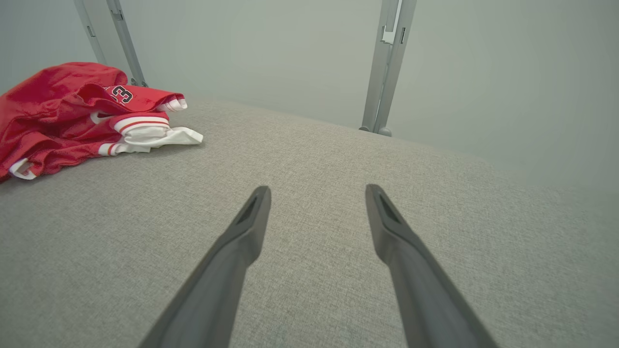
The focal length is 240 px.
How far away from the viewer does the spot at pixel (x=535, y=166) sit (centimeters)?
approximately 57.1cm
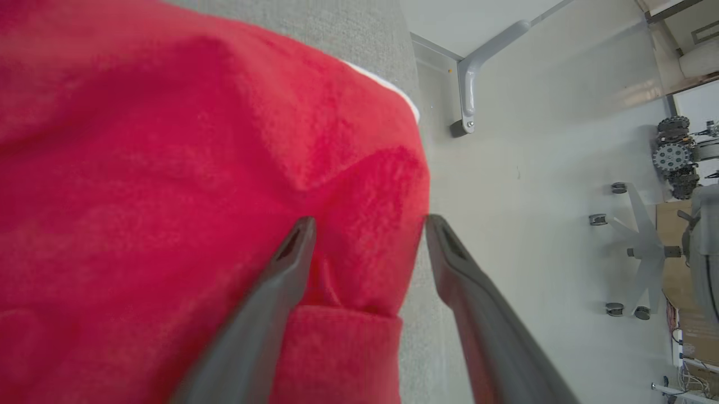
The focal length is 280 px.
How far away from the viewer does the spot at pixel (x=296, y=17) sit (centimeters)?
approximately 17.0cm
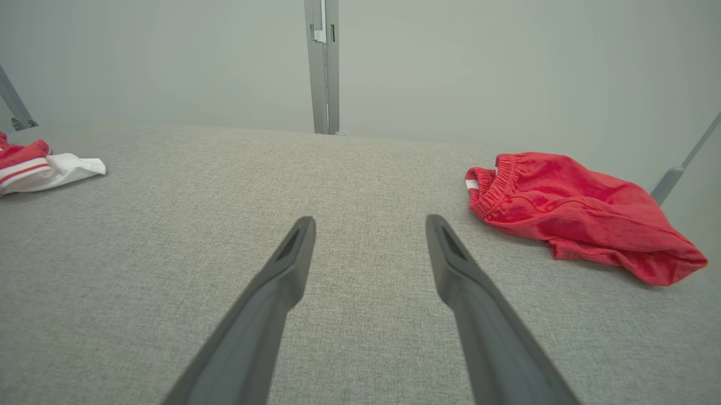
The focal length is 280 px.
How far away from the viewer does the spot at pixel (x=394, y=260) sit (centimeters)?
approximately 24.0cm
